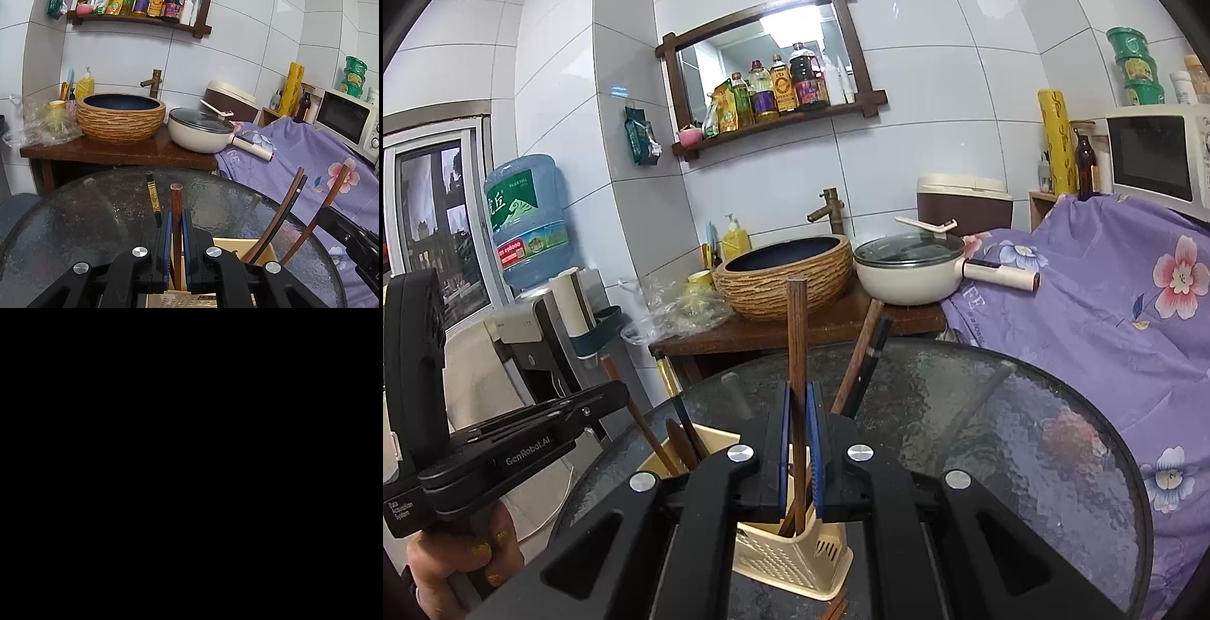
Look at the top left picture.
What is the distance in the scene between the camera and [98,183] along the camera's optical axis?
477 mm

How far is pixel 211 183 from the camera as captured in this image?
0.611 meters

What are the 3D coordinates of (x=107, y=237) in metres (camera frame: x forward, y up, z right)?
(0.330, -0.167, -0.163)

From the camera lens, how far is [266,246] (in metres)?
0.199

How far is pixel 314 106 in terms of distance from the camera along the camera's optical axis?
3.003 ft

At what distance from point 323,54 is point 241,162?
0.958m

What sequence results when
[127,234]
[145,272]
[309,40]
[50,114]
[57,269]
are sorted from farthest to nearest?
[309,40], [50,114], [127,234], [57,269], [145,272]

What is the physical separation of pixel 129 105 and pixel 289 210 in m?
0.865

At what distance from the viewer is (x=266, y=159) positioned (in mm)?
726

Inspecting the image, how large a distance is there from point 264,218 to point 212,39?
0.967 metres

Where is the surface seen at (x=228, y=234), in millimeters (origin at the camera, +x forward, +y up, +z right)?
(415, -188, 94)

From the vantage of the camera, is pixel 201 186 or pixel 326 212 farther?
pixel 201 186

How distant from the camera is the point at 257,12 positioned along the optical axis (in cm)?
92.2

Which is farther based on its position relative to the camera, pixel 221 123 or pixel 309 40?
pixel 309 40

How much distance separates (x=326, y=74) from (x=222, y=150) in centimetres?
86.9

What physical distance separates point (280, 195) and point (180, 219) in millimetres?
676

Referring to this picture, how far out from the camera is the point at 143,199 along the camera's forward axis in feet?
1.528

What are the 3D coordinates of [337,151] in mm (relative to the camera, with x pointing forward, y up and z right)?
(695, 24, 692)

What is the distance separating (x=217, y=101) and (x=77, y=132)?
652 millimetres

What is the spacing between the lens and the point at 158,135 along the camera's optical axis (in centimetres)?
86.6

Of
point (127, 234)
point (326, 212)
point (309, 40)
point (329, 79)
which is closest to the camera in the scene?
point (326, 212)

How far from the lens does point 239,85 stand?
1128 millimetres

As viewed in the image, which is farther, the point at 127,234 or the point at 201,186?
the point at 201,186
